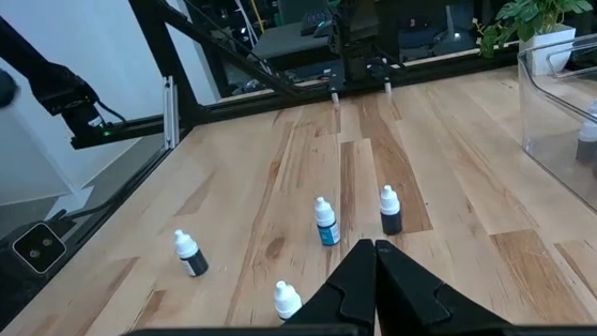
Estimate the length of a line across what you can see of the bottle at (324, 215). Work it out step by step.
Real size ≈ 4.9 cm
Edge pixels: (320, 196), (332, 245)
Apparent size = sqrt((332 - 320)^2 + (245 - 196)^2) = 50 px
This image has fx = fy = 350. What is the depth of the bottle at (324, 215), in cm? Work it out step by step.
Distance = focal length * real size / apparent size = 350 * 4.9 / 50 = 34.3 cm
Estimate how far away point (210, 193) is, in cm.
47.5
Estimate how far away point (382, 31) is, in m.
0.714
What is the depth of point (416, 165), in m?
0.429
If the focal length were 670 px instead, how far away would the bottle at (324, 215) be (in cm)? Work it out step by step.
Distance = focal length * real size / apparent size = 670 * 4.9 / 50 = 65.7 cm
